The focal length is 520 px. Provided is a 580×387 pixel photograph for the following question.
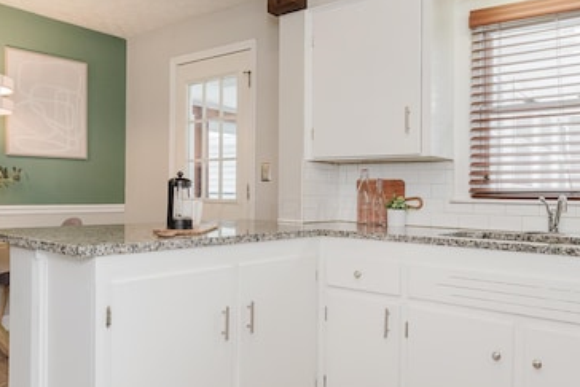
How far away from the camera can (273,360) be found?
2284 millimetres

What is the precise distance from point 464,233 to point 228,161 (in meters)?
2.03

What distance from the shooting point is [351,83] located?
9.37 feet

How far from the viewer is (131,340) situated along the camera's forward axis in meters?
1.71

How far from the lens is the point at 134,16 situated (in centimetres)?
429

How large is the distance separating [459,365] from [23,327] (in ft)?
5.49

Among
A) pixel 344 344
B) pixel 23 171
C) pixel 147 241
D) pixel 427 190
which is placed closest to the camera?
pixel 147 241

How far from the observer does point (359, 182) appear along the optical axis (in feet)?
10.2

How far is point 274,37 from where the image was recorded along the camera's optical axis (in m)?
3.75

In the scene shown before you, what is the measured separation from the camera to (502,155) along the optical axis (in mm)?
2699

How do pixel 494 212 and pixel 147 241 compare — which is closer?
pixel 147 241

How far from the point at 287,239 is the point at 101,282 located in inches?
37.2

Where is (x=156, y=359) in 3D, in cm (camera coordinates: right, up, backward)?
(-46, -57, -179)

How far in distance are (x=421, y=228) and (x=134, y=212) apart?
9.69ft

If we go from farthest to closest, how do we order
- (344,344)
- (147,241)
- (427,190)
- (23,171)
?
(23,171) → (427,190) → (344,344) → (147,241)

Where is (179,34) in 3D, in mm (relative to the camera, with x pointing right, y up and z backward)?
(-923, 1322, -4420)

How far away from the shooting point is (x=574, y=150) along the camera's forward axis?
2.50 meters

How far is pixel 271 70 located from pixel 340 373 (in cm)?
218

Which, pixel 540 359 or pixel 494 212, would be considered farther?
pixel 494 212

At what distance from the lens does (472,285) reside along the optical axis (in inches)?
82.3

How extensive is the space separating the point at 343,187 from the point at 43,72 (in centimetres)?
273

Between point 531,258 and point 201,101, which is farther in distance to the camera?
point 201,101

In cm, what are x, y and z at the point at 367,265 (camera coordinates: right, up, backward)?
(36, -33, -240)
